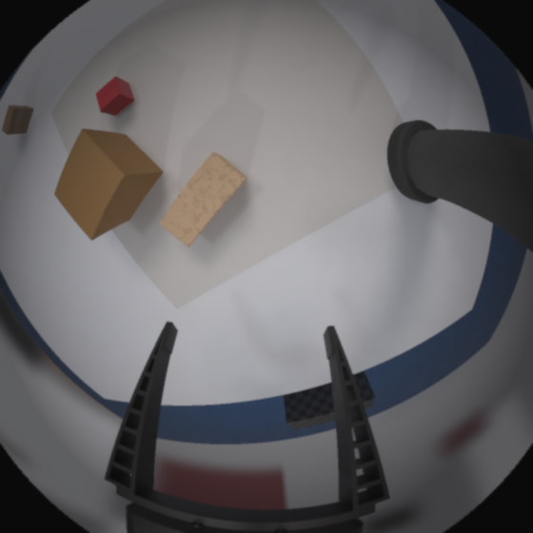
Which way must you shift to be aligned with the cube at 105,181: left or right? left
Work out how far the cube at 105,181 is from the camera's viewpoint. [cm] Roughly 9 cm from the viewpoint.
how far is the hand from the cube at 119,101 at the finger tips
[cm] My estimate: 22 cm.
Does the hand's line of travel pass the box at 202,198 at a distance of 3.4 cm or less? no
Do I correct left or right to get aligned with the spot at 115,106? I'm going with left.
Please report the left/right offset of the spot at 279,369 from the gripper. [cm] Something like 3 cm to the right.
